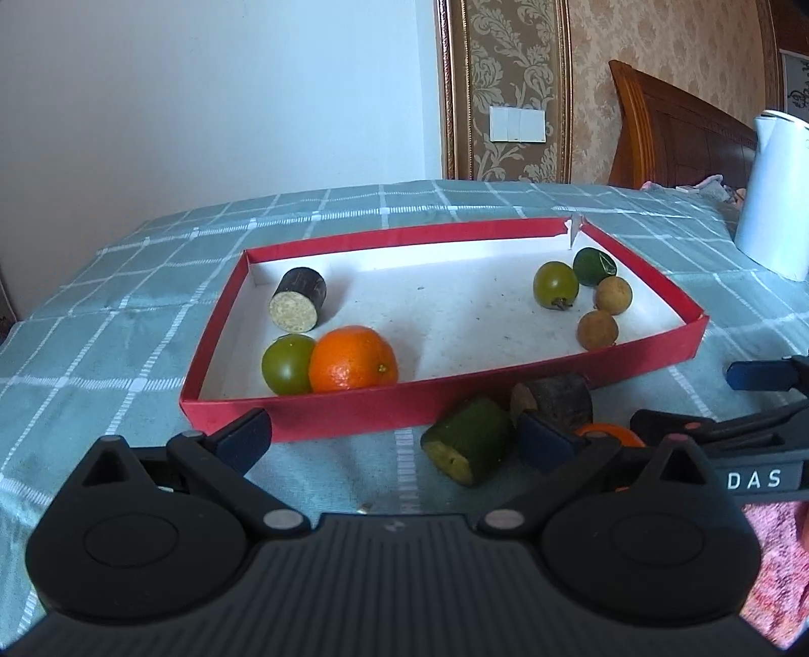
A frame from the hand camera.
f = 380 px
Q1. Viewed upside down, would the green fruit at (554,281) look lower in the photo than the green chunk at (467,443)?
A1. yes

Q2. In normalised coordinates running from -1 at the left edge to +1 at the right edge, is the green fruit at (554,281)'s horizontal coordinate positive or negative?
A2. positive

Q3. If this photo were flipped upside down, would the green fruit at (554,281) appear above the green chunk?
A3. no

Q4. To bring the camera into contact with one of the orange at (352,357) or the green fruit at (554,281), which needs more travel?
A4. the green fruit

